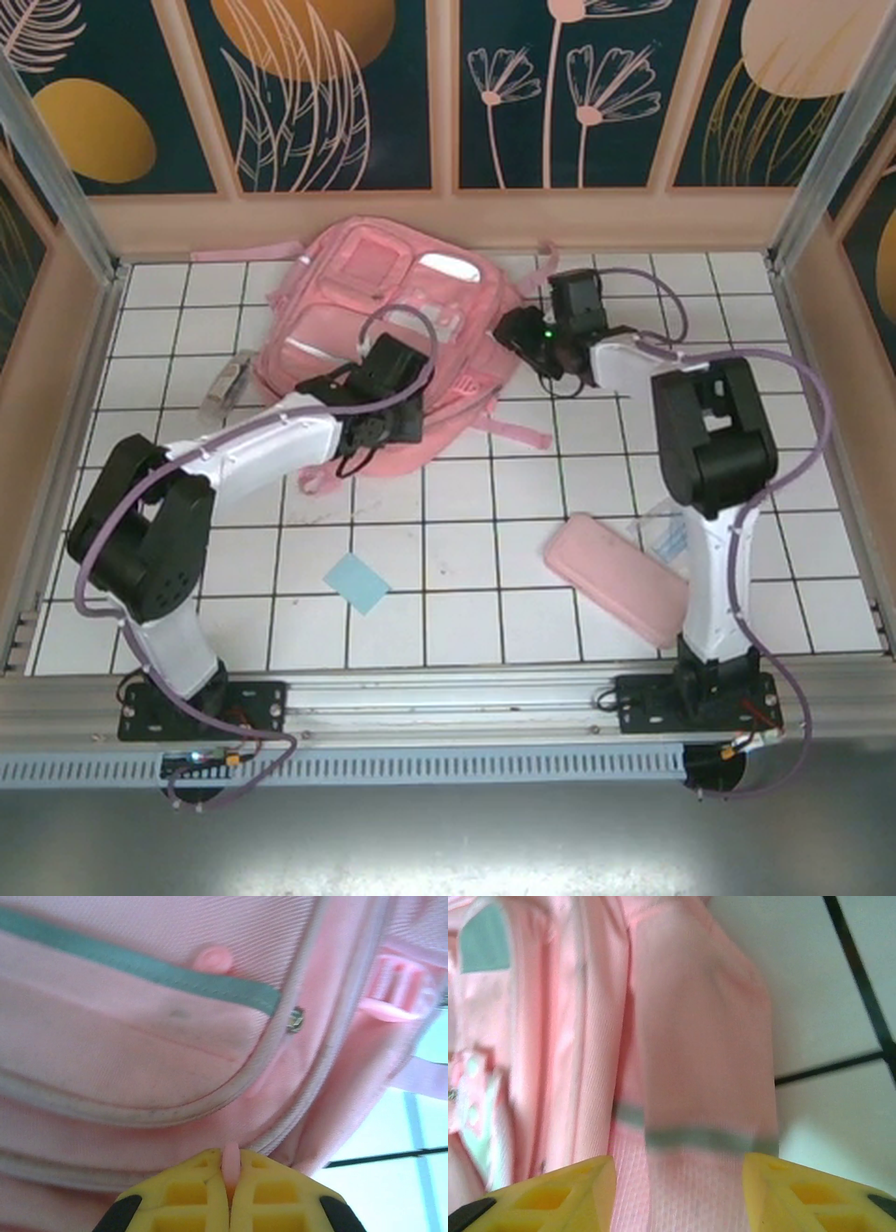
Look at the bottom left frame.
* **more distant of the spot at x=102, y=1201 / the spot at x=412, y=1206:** The spot at x=412, y=1206
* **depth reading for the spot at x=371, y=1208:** 17.4 centimeters
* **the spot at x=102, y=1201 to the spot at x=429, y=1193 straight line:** 19.8 centimeters
